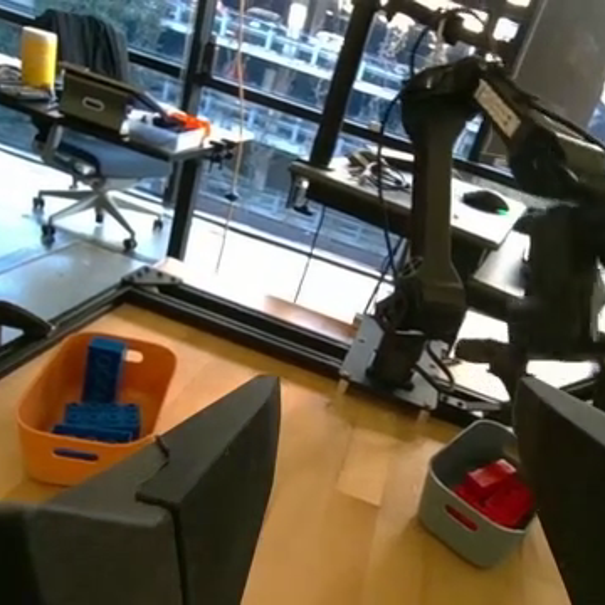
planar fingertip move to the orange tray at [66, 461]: 9.0 inches left, then 7.8 inches down.
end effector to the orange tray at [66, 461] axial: 10.0 inches.
